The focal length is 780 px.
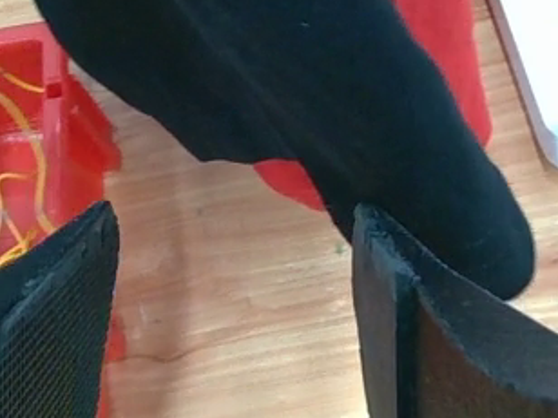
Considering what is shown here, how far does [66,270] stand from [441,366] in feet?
0.180

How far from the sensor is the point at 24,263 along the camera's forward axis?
0.368ft

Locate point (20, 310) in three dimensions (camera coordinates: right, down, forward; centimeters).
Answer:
(-3.0, 1.2, 9.3)

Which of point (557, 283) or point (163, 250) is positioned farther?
point (163, 250)

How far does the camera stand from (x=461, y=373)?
0.073 metres

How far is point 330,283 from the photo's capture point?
1.135ft

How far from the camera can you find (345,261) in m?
0.348

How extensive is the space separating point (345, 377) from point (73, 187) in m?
0.136

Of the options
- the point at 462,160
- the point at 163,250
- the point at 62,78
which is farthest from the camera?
the point at 163,250

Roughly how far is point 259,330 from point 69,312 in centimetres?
23.8

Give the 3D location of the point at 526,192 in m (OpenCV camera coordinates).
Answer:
(0.110, -0.008, 0.348)

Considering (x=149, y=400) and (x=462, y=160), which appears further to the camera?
(x=149, y=400)

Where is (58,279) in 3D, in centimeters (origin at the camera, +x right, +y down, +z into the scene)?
(-2.9, 0.9, 10.5)

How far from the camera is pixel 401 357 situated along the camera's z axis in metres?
0.096

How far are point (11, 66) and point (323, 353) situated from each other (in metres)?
0.181

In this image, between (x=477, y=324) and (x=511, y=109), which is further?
(x=511, y=109)

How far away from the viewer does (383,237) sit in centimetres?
12.4

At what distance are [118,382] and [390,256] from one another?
0.832ft

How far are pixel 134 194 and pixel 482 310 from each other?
0.291 meters

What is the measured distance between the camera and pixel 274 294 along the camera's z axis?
347 mm

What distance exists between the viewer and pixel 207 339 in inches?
13.55

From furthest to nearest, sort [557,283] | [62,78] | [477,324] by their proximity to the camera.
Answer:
[557,283], [62,78], [477,324]

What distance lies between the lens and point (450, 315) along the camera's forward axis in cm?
9.2
